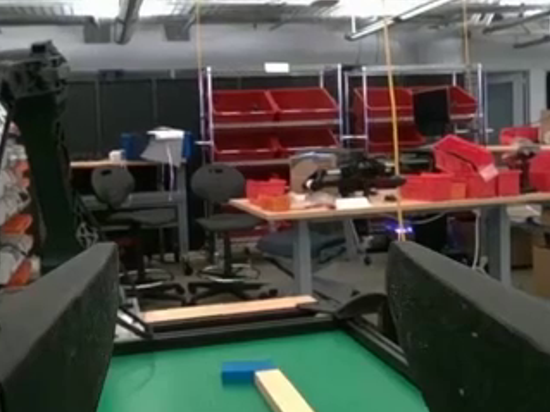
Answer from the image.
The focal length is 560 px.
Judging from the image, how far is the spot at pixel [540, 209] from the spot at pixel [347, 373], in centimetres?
346.3 centimetres.
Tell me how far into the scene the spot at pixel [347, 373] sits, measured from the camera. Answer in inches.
26.9 inches.
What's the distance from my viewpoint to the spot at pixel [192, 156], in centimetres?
467.1 centimetres.
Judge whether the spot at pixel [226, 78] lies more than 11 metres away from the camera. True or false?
False.
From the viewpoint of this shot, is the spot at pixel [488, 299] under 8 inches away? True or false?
True.
